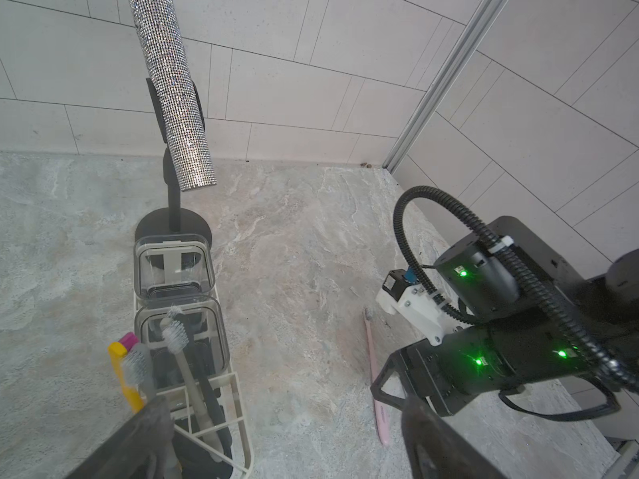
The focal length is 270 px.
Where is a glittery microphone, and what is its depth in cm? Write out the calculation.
Pixel: (155, 17)
Edges: (157, 95), (193, 87)
Apparent size = √((193 − 157)² + (95 − 87)²) = 37 px
Real size ≈ 3.4 cm
Distance = focal length × real size / apparent size = 270 × 3.4 / 37 = 24.8 cm
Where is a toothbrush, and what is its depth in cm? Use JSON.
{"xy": [381, 414], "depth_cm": 35.7}
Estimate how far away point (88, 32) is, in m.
0.38
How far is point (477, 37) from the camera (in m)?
0.58
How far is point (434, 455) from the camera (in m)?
0.07
